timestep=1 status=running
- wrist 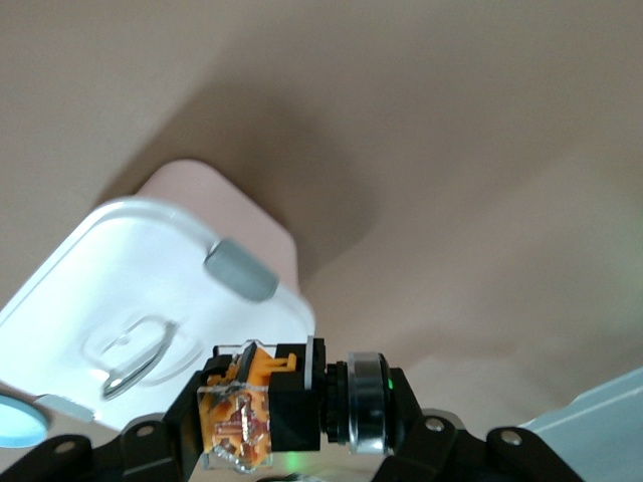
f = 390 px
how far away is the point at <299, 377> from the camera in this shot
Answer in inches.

5.2 inches

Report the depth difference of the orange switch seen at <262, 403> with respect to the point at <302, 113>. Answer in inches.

-10.8 inches

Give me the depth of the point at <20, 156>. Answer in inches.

16.8 inches

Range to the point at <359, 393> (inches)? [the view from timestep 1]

5.1 inches

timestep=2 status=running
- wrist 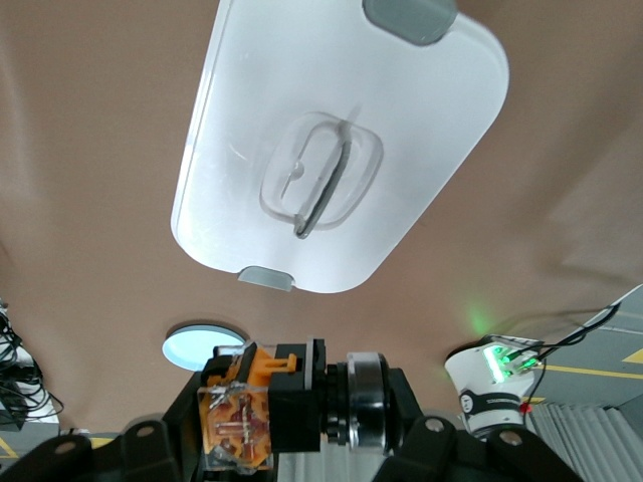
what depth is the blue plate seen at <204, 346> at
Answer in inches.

32.2 inches

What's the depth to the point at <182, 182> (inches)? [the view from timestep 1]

14.5 inches

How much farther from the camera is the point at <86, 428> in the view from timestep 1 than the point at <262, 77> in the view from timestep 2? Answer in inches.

19.6 inches

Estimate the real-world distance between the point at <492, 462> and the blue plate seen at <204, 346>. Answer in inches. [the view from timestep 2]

31.2 inches

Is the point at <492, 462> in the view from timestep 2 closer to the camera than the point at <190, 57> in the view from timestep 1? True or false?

True

